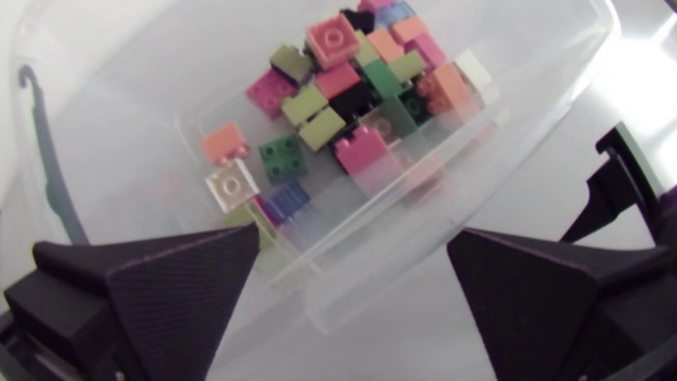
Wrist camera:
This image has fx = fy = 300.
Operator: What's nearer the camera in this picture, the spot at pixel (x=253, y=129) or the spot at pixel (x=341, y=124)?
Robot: the spot at pixel (x=341, y=124)
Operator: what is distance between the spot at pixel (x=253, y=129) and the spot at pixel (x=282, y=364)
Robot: around 21.0 cm
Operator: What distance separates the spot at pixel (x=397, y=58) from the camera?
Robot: around 22.2 cm
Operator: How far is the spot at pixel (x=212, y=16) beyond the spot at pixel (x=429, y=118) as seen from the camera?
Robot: around 11.9 cm
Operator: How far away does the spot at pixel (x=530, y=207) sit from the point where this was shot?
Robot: around 22.4 cm
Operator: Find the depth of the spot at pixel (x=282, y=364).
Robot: around 21.1 cm
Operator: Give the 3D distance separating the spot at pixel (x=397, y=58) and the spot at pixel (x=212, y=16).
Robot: around 29.0 cm
